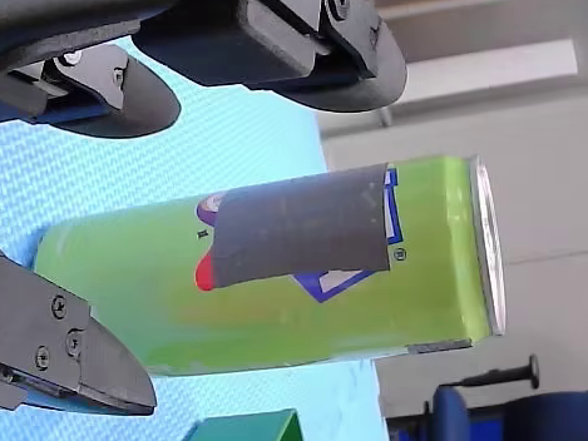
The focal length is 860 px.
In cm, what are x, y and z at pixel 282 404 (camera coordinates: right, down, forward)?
(-0.6, 10.3, 47.2)

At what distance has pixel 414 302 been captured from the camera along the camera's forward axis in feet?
0.721

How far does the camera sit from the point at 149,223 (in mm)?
250

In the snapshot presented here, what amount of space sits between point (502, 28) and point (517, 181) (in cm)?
49.9

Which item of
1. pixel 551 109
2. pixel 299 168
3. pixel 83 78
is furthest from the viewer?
pixel 551 109

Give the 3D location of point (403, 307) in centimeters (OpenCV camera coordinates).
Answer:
(2.9, 2.3, 22.1)

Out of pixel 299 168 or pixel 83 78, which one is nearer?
pixel 83 78

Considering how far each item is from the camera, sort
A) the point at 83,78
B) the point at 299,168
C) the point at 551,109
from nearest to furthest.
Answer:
the point at 83,78, the point at 299,168, the point at 551,109

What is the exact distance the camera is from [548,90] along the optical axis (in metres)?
2.602

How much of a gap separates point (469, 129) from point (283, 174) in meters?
2.116

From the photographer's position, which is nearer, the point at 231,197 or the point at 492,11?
the point at 231,197

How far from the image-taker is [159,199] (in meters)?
0.359

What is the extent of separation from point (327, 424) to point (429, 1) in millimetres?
2229

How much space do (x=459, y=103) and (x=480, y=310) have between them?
2.533 m

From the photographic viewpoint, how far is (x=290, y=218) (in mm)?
232

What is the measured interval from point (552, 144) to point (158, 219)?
2.440m

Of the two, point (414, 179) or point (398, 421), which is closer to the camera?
point (414, 179)

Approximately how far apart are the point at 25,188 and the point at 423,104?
251.7 centimetres

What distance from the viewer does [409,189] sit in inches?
8.87

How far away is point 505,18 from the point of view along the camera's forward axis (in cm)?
258.2

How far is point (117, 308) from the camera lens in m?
0.243

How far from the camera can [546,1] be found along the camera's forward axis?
2536mm

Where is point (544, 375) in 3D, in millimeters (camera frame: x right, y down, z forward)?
(831, 505, 2651)
